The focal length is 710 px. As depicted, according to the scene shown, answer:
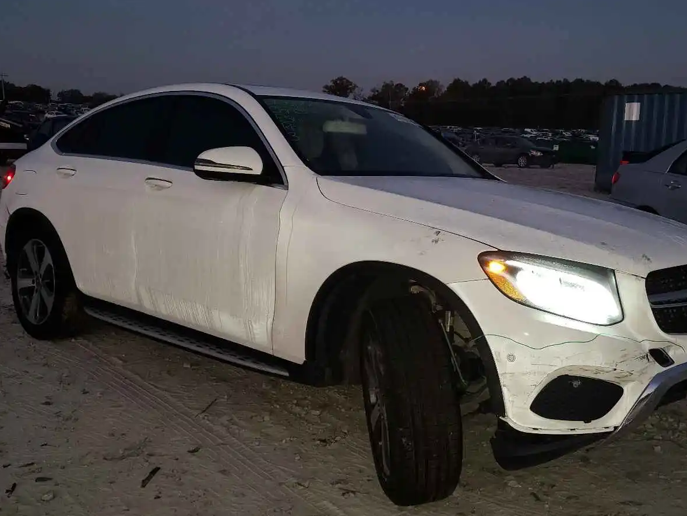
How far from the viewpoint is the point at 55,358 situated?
441 centimetres

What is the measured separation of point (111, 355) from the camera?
448 centimetres

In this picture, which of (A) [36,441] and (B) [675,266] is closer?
(B) [675,266]

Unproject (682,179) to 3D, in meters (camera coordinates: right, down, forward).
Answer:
(3.19, -0.74, 6.55)

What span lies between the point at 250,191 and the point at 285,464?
1.21 m

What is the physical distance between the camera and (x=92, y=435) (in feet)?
11.0

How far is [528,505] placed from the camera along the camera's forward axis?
9.05 feet

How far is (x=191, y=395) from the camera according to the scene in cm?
385

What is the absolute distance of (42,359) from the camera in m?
4.39

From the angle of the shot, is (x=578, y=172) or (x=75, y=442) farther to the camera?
(x=578, y=172)

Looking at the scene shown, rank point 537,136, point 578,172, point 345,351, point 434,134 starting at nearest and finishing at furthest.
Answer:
point 345,351, point 434,134, point 578,172, point 537,136

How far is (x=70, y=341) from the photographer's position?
15.5 ft

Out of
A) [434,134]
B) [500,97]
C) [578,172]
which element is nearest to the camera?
[434,134]

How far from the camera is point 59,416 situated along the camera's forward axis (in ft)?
11.7

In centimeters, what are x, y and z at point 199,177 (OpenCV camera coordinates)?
(-68, -38, 345)

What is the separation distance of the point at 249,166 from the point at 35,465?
1548 mm

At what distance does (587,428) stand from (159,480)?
1.71 metres

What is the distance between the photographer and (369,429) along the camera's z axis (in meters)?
2.84

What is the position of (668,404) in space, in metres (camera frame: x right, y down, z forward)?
(1.14, 0.51, 2.44)

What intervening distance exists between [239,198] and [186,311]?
65cm

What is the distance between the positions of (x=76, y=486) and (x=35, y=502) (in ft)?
0.53

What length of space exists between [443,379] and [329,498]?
72cm
